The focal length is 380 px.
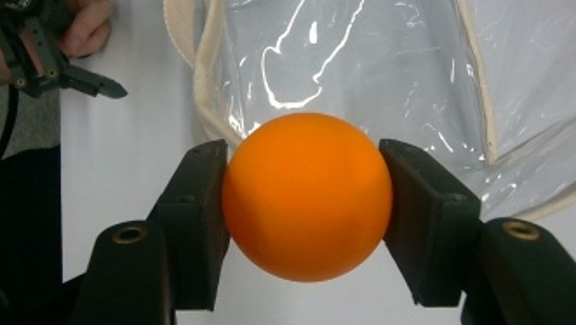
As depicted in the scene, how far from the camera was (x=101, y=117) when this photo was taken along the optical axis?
35.6 centimetres

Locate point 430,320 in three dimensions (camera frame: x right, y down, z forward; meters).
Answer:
(0.116, 0.129, 0.305)

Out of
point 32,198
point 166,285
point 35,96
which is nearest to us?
point 166,285

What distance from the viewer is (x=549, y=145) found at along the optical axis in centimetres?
32.8

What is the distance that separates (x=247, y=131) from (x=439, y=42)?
0.19 metres

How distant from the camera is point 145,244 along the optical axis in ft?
0.23

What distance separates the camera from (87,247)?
33.2 centimetres

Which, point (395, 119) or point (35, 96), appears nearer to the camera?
point (35, 96)

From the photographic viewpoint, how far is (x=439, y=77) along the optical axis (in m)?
0.35

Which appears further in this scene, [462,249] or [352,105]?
[352,105]

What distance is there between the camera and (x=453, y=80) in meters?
0.34

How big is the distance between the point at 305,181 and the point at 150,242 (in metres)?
0.04

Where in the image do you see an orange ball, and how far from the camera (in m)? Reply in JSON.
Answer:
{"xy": [307, 195], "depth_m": 0.089}

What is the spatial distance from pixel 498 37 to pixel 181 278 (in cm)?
37.1

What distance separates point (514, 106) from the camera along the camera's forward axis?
1.105 feet

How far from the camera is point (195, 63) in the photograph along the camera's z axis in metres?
0.13

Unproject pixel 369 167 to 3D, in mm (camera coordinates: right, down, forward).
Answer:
(20, 1, 94)

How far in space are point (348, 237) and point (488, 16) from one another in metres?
0.35
